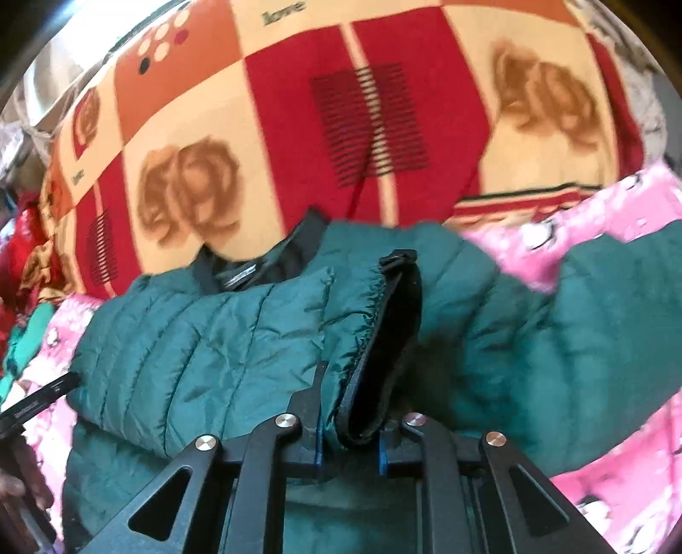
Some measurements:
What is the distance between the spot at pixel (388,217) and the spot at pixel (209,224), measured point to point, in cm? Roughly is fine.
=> approximately 22 cm
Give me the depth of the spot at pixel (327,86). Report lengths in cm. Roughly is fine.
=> approximately 22 cm
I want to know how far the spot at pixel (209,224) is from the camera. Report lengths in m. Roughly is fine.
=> approximately 0.29 m
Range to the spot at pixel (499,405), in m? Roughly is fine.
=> approximately 0.12 m
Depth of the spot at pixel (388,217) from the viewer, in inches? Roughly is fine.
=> approximately 11 in
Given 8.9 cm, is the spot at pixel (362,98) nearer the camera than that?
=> nope
